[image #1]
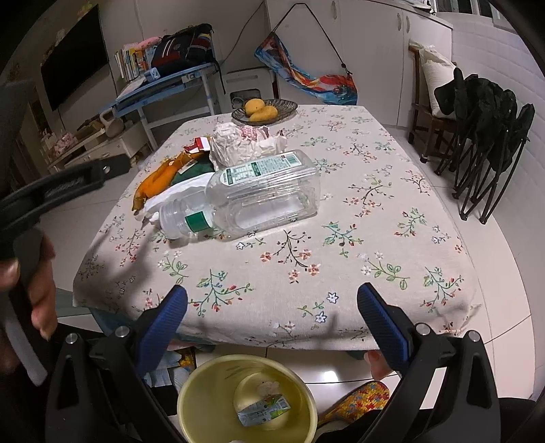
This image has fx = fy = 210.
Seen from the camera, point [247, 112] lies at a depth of 0.427 m.
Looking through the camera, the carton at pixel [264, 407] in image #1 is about 0.355 m away.
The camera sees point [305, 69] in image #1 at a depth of 0.925 m.
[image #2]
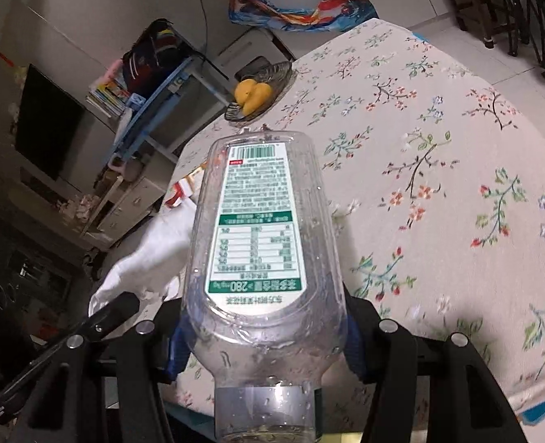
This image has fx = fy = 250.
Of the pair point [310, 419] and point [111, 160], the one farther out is point [111, 160].
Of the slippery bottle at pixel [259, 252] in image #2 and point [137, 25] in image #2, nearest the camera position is the slippery bottle at pixel [259, 252] in image #2.
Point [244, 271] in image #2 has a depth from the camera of 0.077 m.
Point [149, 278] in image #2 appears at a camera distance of 0.156 m.
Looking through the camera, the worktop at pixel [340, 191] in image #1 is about 0.235 m away.
